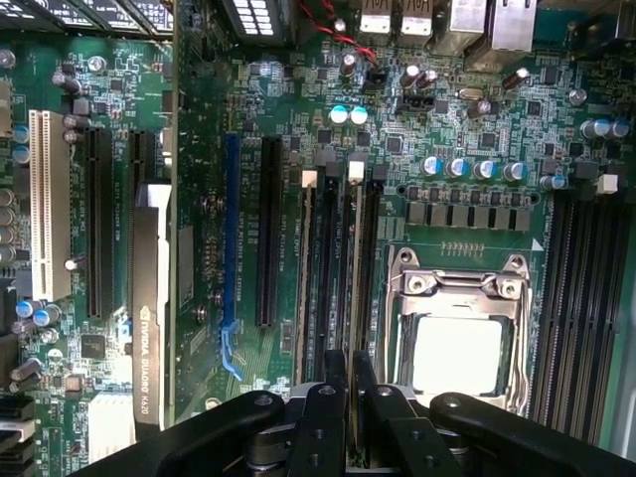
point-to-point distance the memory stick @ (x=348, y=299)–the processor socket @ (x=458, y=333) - 57 mm.
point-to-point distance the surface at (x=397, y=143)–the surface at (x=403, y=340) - 96 mm.
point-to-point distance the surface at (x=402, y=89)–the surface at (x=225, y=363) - 154 mm.
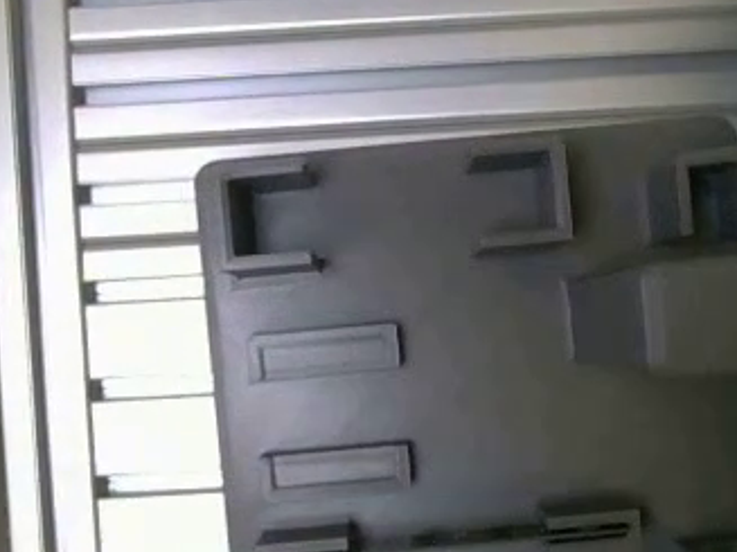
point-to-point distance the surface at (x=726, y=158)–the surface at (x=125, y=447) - 257 mm.
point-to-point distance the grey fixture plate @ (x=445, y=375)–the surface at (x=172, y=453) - 116 mm.
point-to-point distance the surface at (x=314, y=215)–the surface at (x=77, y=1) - 134 mm.
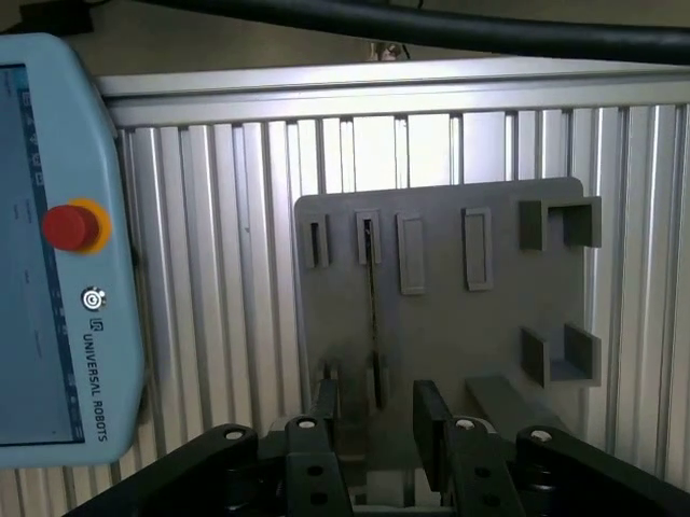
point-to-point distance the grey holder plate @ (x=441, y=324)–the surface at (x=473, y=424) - 212 mm.
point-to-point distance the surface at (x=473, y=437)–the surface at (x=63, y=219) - 268 mm.
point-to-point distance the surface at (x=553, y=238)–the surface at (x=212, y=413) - 291 mm.
